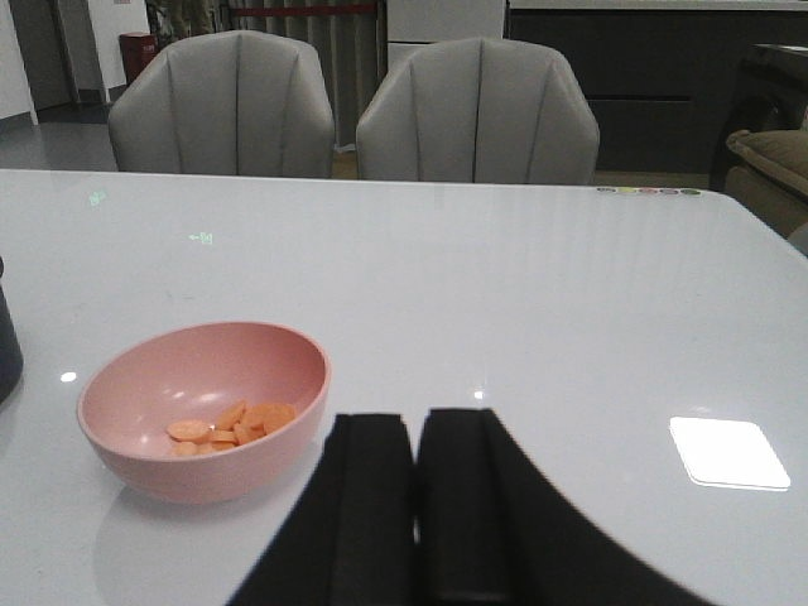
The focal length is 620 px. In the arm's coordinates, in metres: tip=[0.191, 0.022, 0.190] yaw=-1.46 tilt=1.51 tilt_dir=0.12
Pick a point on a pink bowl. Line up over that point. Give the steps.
Pink bowl: pixel (186, 373)
Spot straight below the gripper: (416, 458)
Offset right in the picture ≈ -0.150 m
Offset up in the picture ≈ 0.248 m
Picture right, in the arm's axes = (cos(yaw), sin(yaw)) = (cos(-1.46), sin(-1.46)) = (0.111, -0.994)
Picture up, in the arm's axes = (-sin(yaw), cos(yaw)) = (0.994, 0.111)
Move = offset right × picture right + offset up × picture up = -0.150 × (0.111, -0.994) + 0.248 × (0.994, 0.111) = (0.230, 0.177) m
New position = tip + move = (0.191, 0.022) + (0.230, 0.177) = (0.421, 0.199) m
Length of the move = √(0.230² + 0.177²) = 0.290 m
Already lined up (within 0.02 m)? 0.290 ≥ 0.02, so no
